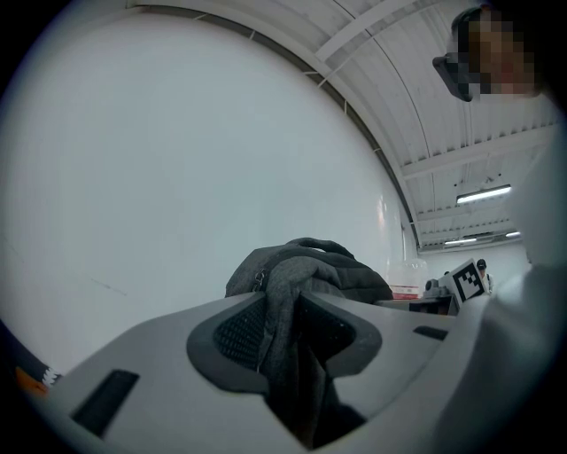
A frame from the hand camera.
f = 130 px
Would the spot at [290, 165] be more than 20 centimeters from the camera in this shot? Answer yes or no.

yes

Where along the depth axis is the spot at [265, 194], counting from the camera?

~39.3 centimeters

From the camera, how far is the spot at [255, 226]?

~36.0 centimeters

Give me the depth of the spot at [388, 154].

~129.8 centimeters

